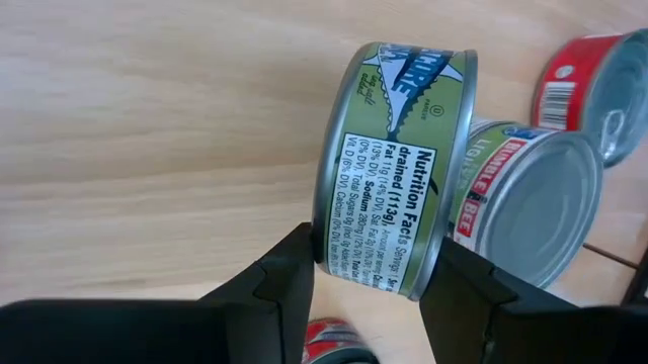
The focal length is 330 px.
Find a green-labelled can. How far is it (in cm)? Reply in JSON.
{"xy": [390, 167], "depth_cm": 8.3}
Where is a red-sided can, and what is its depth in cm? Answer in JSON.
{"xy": [597, 80], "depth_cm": 18.9}
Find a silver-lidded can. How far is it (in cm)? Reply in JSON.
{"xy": [528, 202], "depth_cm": 13.6}
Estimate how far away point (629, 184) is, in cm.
41.5
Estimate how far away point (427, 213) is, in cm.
8.2
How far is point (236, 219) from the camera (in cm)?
14.8
